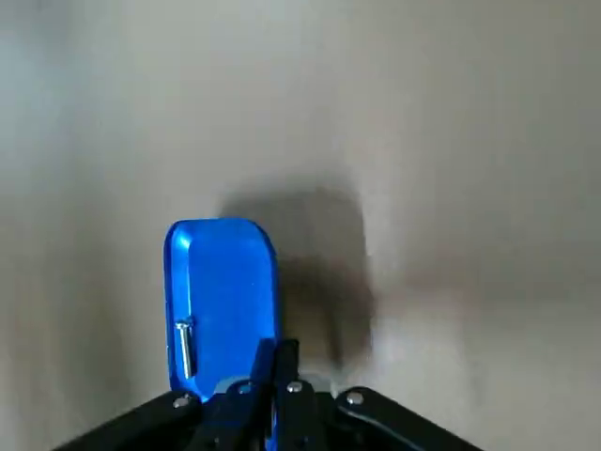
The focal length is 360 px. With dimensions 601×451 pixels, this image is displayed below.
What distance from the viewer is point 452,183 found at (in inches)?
5.90

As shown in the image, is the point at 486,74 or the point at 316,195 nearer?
the point at 486,74

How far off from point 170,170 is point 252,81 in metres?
0.085

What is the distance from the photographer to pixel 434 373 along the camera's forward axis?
6.36 inches

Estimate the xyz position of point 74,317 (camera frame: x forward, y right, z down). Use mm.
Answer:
(328, -206, 82)

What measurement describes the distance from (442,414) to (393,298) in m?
0.055

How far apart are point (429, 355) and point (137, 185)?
0.219 m

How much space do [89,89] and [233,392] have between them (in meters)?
0.275

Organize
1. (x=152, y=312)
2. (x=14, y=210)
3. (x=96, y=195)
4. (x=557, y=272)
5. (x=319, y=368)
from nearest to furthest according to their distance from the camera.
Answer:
(x=557, y=272)
(x=319, y=368)
(x=152, y=312)
(x=96, y=195)
(x=14, y=210)

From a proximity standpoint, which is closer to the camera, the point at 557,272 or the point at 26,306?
the point at 557,272

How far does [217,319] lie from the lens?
0.168 m

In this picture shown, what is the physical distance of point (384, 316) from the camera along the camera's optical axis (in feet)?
0.562

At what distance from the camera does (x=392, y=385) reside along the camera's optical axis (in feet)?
0.566

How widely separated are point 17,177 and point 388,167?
37.9 cm

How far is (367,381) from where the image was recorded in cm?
17.9

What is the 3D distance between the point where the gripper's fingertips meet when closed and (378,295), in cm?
5.3

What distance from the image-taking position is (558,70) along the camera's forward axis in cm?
12.8

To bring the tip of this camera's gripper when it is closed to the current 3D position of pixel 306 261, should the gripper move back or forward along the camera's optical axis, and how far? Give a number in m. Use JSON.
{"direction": "forward", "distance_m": 0.035}

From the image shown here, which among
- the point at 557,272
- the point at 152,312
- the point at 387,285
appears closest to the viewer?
the point at 557,272

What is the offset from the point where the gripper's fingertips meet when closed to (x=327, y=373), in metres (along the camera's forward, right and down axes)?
(0.035, 0.022, 0.022)

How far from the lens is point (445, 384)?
159 millimetres

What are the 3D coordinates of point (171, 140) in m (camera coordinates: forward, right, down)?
(0.237, -0.085, -0.057)

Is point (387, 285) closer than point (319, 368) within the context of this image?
Yes

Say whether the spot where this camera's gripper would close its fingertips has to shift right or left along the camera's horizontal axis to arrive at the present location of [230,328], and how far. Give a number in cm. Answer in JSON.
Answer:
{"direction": "left", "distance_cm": 2.4}

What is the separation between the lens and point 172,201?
24.2 cm

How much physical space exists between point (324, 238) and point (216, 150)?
0.087 m

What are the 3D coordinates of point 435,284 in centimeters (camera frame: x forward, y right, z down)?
(15.7, 5.8, 2.5)
